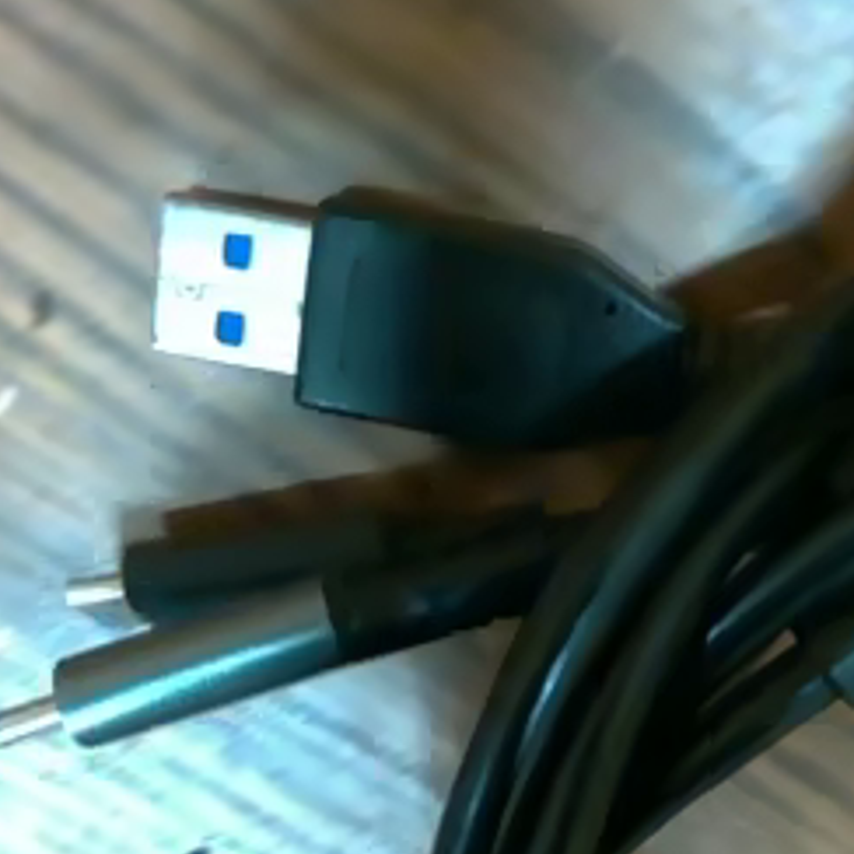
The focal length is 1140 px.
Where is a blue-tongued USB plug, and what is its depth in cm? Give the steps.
Position in the image: (369, 306)
Endpoints: (157, 256), (689, 379)
Size in pixels = sqrt((689 - 157)**2 + (379 - 256)**2) = 546 px
True size ~ 4.4 cm
Distance = focal length * true size / size in pixels = 1140 * 4.4 / 546 = 9.2 cm
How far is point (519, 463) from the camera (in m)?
0.10
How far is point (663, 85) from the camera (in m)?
0.09
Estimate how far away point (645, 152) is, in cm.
9.0
